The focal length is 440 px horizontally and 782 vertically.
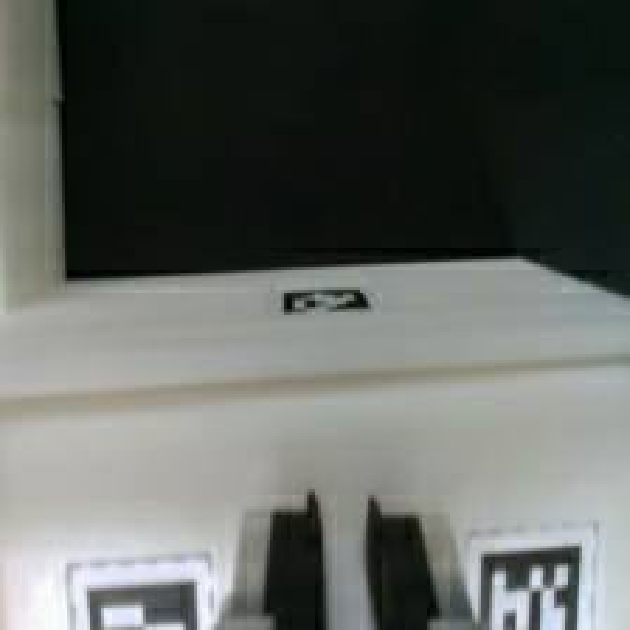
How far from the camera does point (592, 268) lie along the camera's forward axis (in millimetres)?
144

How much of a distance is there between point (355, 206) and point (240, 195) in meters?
0.035

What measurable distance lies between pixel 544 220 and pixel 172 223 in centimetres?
11.5

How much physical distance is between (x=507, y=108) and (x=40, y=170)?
0.141 m

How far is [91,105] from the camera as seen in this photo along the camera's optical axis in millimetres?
126

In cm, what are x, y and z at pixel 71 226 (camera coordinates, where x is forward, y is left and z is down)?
(12.9, 7.1, -1.4)

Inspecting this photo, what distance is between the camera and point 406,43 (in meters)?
0.132

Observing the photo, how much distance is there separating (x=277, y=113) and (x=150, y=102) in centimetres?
3.6

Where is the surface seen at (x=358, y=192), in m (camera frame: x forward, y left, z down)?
(0.135, -0.012, -0.020)

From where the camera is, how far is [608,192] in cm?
14.2

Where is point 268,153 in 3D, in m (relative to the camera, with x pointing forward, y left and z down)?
(0.131, 0.015, -0.026)

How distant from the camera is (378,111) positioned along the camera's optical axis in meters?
0.133

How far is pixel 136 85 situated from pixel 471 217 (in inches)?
4.00

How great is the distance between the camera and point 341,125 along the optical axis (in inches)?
5.21

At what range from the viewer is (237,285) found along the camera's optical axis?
5.24 inches

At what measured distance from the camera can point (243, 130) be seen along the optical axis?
13.0cm

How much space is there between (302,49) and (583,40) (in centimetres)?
8.6

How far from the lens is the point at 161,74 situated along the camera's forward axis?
0.126 meters
